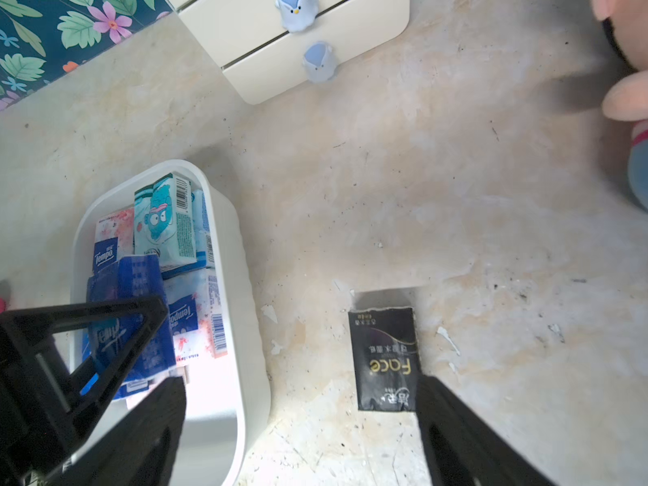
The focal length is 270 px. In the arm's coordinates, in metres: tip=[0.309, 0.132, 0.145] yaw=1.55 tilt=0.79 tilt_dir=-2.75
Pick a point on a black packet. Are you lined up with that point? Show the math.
Black packet: pixel (383, 339)
Going straight down, the gripper lands at: (348, 351)
Offset right in the image ≈ 0.024 m
Offset up in the image ≈ 0.008 m
Image right, in the arm's axes = (cos(yaw), sin(yaw)) = (cos(1.55), sin(1.55)) = (0.021, 1.000)
Image up, in the arm's axes = (-sin(yaw), cos(yaw)) = (-1.000, 0.021)
Move = offset right × image right + offset up × image up = 0.024 × (0.021, 1.000) + 0.008 × (-1.000, 0.021) = (-0.007, 0.024) m
Target = tip + move = (0.309, 0.132) + (-0.007, 0.024) = (0.302, 0.156) m
Length of the move = √((-0.007)² + 0.024²) = 0.025 m
Lined up (within 0.02 m)? 0.025 ≥ 0.02, so no
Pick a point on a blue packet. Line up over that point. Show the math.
Blue packet: pixel (138, 274)
Going straight down, the gripper lands at: (348, 351)
Offset right in the image ≈ -0.143 m
Offset up in the image ≈ 0.050 m
Image right, in the arm's axes = (cos(yaw), sin(yaw)) = (cos(1.55), sin(1.55)) = (0.021, 1.000)
Image up, in the arm's axes = (-sin(yaw), cos(yaw)) = (-1.000, 0.021)
Move = offset right × image right + offset up × image up = -0.143 × (0.021, 1.000) + 0.050 × (-1.000, 0.021) = (-0.053, -0.142) m
Target = tip + move = (0.309, 0.132) + (-0.053, -0.142) = (0.256, -0.010) m
Length of the move = √((-0.053)² + (-0.142)²) = 0.152 m
Lined up to begin with (within 0.02 m)? 0.152 ≥ 0.02, so no
